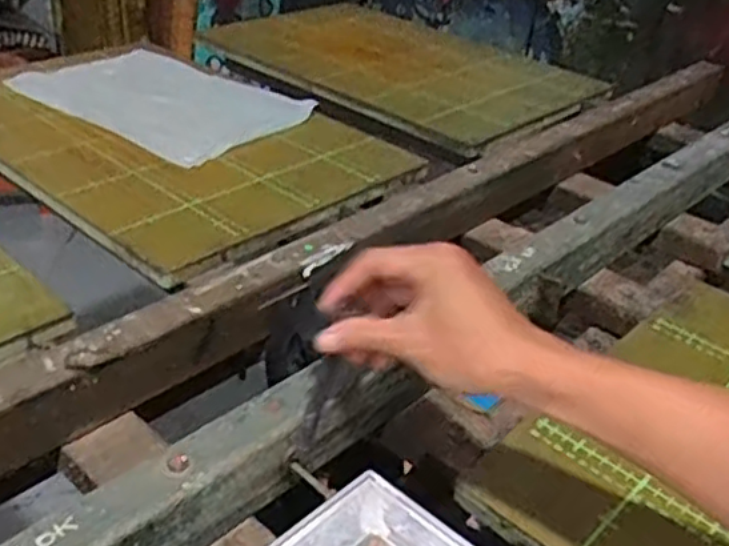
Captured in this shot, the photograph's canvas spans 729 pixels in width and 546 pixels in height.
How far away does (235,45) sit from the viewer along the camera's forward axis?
4.388 feet

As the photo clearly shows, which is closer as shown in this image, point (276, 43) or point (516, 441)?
point (516, 441)

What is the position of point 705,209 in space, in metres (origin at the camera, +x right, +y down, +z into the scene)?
(0.475, -0.088, 1.125)

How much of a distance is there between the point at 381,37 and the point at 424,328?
104.7 cm

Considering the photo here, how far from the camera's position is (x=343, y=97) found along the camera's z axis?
1153 mm

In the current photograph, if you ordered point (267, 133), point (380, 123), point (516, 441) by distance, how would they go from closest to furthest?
point (516, 441) < point (267, 133) < point (380, 123)

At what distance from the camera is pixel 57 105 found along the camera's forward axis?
3.316 ft

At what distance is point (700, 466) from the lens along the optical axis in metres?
0.399

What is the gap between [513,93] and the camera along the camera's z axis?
118.6 cm

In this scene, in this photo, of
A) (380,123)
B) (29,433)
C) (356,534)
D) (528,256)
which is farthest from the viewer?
(380,123)

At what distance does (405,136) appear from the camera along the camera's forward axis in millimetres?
1108

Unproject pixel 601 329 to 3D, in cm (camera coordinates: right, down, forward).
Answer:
(23.5, 5.6, 79.7)

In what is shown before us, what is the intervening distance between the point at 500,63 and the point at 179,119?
56.5 cm

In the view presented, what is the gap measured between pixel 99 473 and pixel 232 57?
91.7 cm

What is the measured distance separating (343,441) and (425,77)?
814 millimetres

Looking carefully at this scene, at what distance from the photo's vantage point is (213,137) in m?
0.986

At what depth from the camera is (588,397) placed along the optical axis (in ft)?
1.394

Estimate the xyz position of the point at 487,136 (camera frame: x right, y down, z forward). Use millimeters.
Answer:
(163, -182, 1066)

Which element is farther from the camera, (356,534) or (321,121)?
(321,121)

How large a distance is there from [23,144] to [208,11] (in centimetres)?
203.5

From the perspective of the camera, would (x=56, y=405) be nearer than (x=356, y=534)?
No

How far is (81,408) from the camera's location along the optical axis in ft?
1.796

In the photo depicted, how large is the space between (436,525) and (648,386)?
0.505 ft
